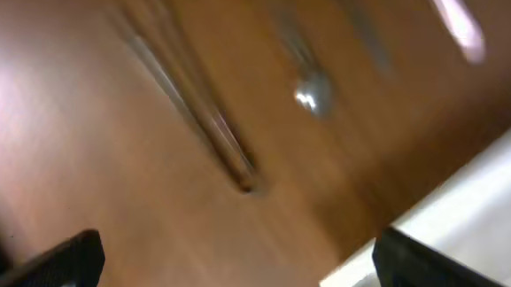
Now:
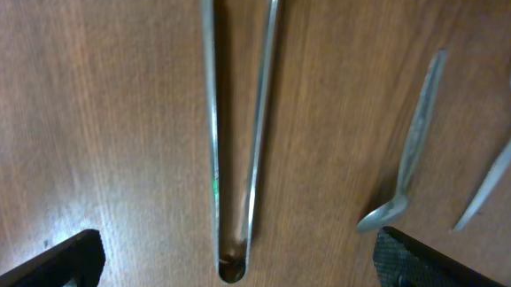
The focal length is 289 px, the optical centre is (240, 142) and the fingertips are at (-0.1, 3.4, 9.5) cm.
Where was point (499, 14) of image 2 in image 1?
out of view
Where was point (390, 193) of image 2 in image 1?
[305, 77]
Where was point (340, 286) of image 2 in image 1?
[344, 162]
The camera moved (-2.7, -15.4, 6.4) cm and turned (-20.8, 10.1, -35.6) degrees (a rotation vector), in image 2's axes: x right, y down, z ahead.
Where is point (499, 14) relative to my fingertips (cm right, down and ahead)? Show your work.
In image 1: out of view, so can't triangulate
Depth ≈ 16.2 cm
Right of the camera ≈ 14.7 cm
Down from the camera ≈ -7.3 cm
Offset = (right, down, depth) - fingertips = (14.7, -7.3, 16.2) - (-0.1, 3.4, 9.5) = (14.8, -10.7, 6.7) cm
Would the fingertips close on that exact spot? no
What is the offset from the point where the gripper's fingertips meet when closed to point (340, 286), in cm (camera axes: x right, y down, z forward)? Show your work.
In image 1: (344, 162)
Lens distortion: small
Corrected for the turn = (344, 162) rotated by (20.8, -10.1, 35.6) degrees = (294, 104)
Parallax in y = 104 - 286 = -182 px
Pixels from centre = 104 - 142 = -38 px
Depth = (focal length × move down - pixels from centre × move ahead) / parallax = (289 × (-15.4) - (-38) × 6.4) / (-182) = (-4450.6 - (-243.2)) / (-182) = -4207.4 / (-182) = 23.1 cm
Right of the camera ≈ 8.1 cm
Down from the camera ≈ 11.7 cm
Offset = (right, down, depth) - fingertips = (8.1, 11.7, 23.1) - (-0.1, 3.4, 9.5) = (8.2, 8.3, 13.6) cm
Would the fingertips close on that exact spot? no
